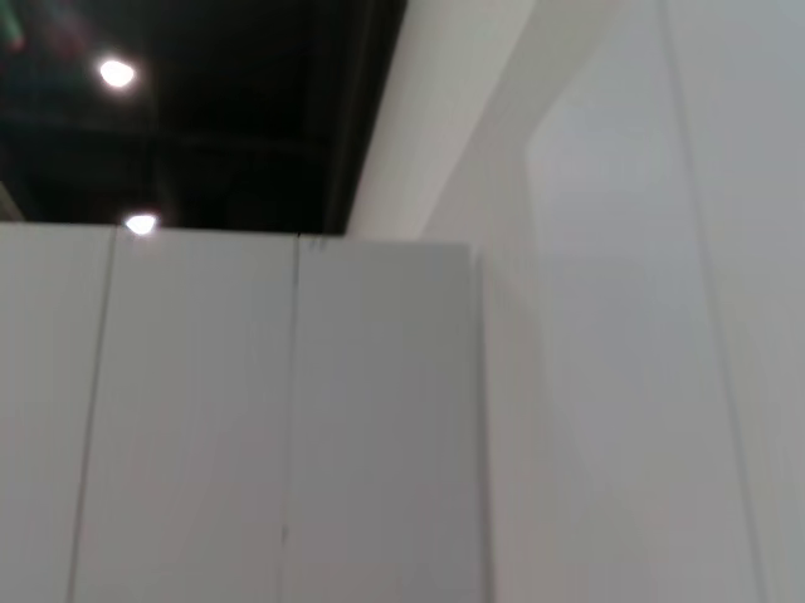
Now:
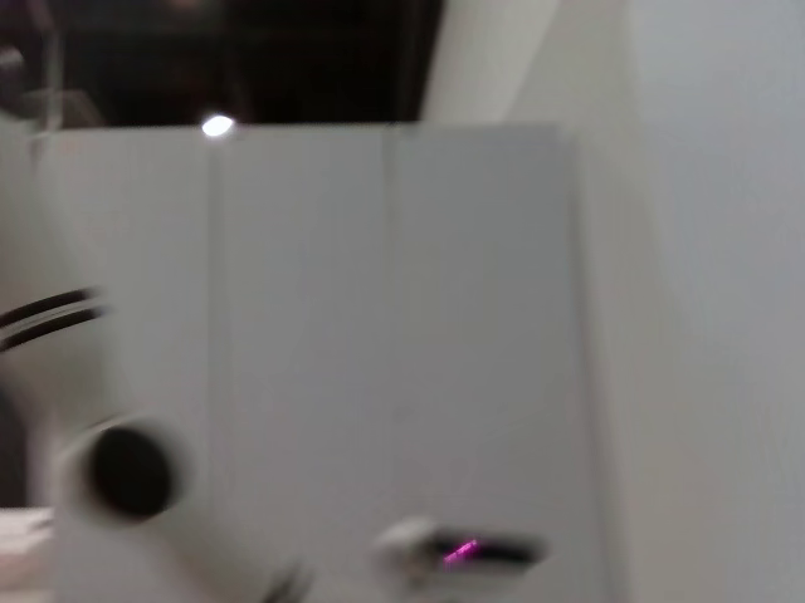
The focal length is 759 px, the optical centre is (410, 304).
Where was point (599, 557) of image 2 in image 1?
out of view
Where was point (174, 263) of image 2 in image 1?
[54, 368]
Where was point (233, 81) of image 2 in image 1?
[161, 182]
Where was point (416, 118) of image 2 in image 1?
[343, 228]
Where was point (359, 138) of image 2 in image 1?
[266, 247]
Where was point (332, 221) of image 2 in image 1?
[232, 330]
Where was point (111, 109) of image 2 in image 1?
[30, 203]
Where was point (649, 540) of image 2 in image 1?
out of view
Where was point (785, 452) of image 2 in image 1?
out of view
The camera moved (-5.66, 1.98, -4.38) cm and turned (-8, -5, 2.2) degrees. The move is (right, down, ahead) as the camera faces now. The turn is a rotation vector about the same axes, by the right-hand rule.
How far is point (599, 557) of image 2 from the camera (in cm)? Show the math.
Match in image 1: out of view, so can't triangulate
Estimated depth ≈ 133.2 cm
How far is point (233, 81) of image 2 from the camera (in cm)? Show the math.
Match in image 1: (161, 182)
Lens distortion: small
Corrected for the turn = (161, 182) rotated by (8, 5, -2.2) degrees = (219, 83)
Shift in x = 219 - 233 = -14 px
Pixels from centre = 219 - 410 = -191 px
Depth = (focal length · move right - pixels from centre · move ahead) / shift = (759 · (-5.66) - (-191) · (-4.38)) / (-14) = (-4295.94 - 836.58) / (-14) = -5132.52 / (-14) = 366.6 cm
